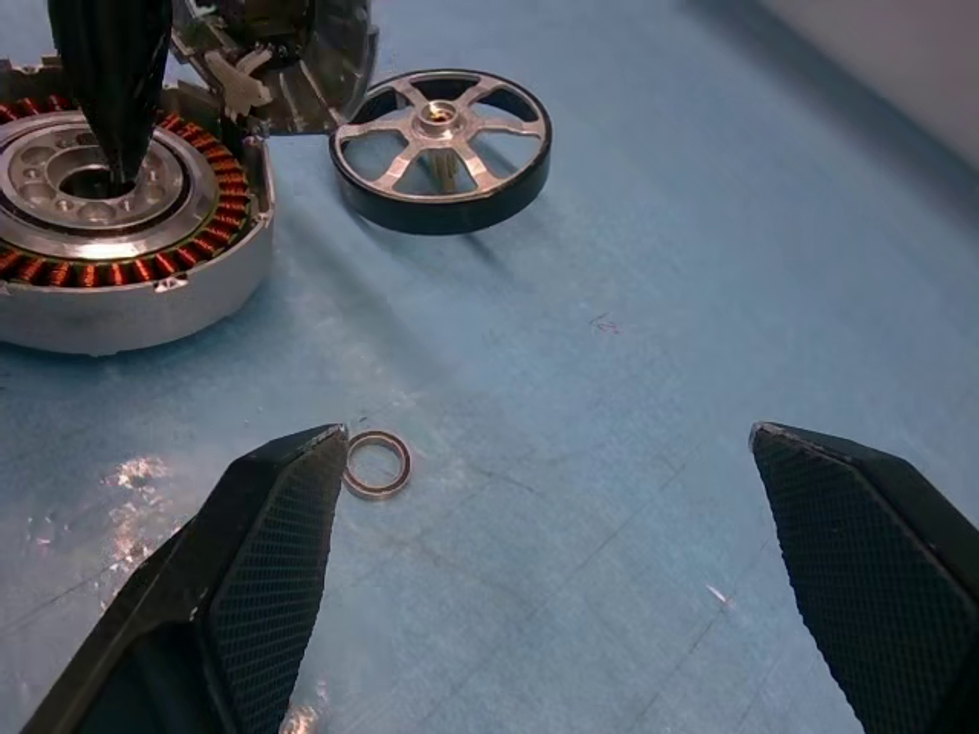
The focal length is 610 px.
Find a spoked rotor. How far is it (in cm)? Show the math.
Pixel: (441, 146)
Edge pixels: (331, 151), (549, 151)
Apparent size = 549 - 331 = 218 px
Real size ≈ 8.2 cm
Depth = focal length × real size / apparent size = 610 × 8.2 / 218 = 22.9 cm
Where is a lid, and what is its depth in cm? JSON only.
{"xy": [299, 61], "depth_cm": 16.6}
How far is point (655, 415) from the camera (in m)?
0.218
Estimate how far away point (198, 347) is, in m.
0.180
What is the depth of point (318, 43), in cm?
16.0
